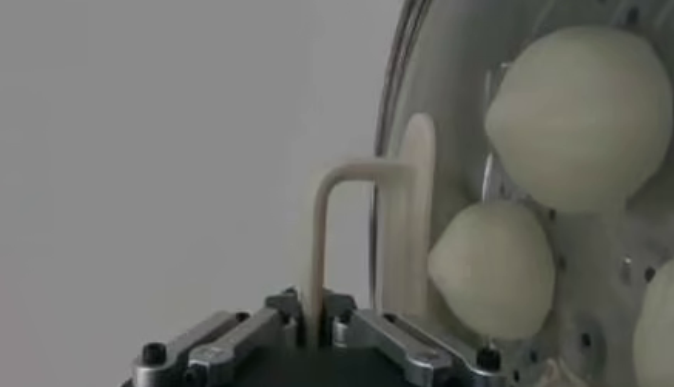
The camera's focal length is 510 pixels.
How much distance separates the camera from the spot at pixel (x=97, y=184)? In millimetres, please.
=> approximately 485 millimetres
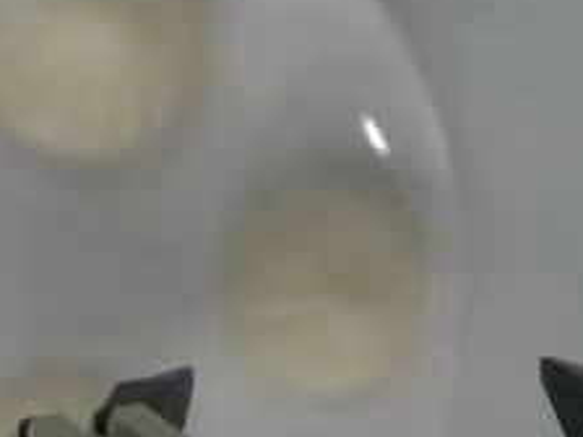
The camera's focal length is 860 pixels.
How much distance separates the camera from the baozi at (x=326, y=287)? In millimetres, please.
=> approximately 342 millimetres
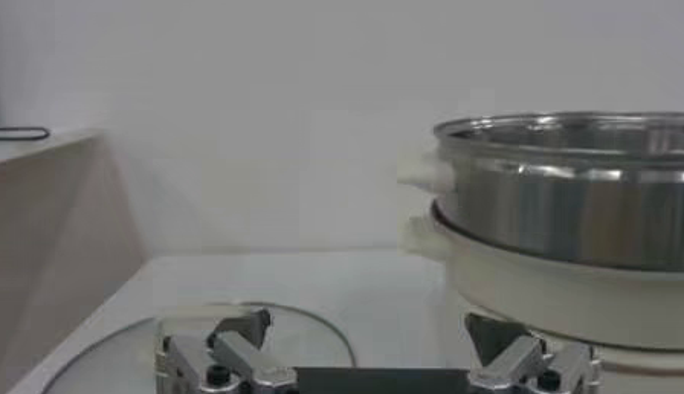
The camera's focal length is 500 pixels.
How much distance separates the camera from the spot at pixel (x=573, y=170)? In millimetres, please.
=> approximately 311 millimetres
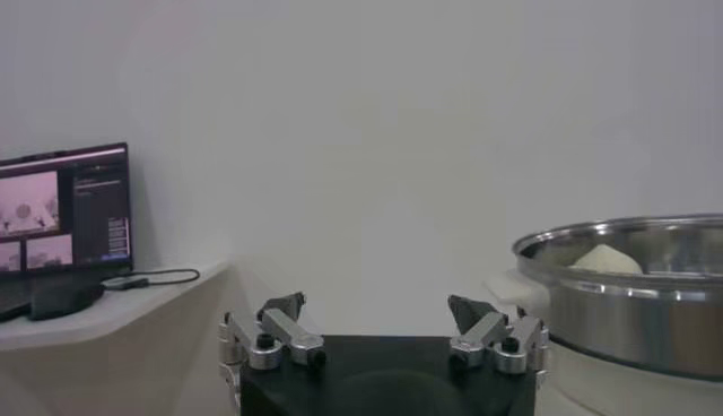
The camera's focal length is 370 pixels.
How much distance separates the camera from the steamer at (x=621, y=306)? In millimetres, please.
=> approximately 286 millimetres
